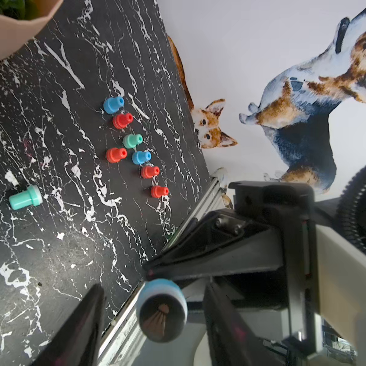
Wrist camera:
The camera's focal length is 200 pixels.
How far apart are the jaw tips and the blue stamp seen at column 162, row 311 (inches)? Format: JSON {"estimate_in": 0.8}
